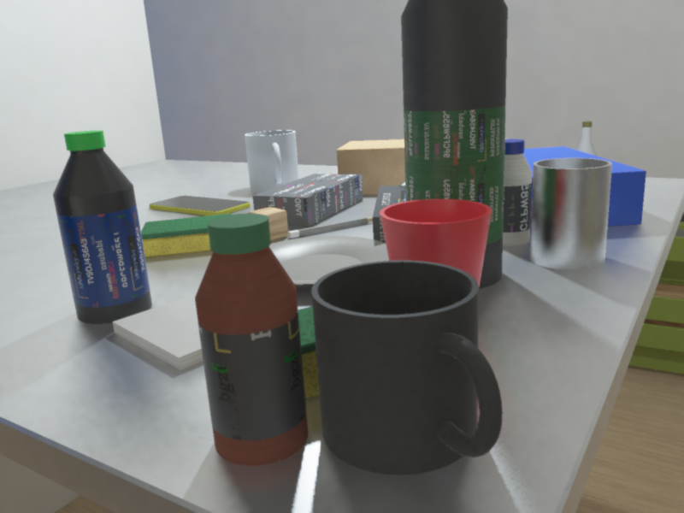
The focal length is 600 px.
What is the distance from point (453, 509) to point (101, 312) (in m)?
0.348

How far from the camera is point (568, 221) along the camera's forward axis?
0.555 metres

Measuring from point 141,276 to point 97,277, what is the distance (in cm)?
3.8

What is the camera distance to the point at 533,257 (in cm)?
59.3

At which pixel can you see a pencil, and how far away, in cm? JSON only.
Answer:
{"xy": [328, 227], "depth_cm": 75.4}

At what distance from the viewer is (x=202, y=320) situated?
0.967ft

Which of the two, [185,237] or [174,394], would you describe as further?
[185,237]

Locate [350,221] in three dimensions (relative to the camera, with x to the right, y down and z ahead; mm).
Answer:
(10, -44, 769)

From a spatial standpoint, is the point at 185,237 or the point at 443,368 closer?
the point at 443,368

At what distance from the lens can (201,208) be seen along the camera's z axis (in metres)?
0.901

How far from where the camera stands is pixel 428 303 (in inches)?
13.75

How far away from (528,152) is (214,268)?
692 millimetres

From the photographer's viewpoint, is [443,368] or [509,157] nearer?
[443,368]

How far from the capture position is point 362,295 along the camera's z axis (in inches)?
13.83

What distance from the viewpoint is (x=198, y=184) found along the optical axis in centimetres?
116.3

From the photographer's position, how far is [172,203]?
946 millimetres

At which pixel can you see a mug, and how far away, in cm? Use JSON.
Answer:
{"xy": [569, 213], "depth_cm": 55.2}

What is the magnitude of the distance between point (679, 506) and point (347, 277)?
1336 mm

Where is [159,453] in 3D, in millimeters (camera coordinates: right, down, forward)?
(-98, 106, 323)

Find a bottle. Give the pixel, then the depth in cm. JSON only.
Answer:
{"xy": [250, 344], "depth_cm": 28.9}
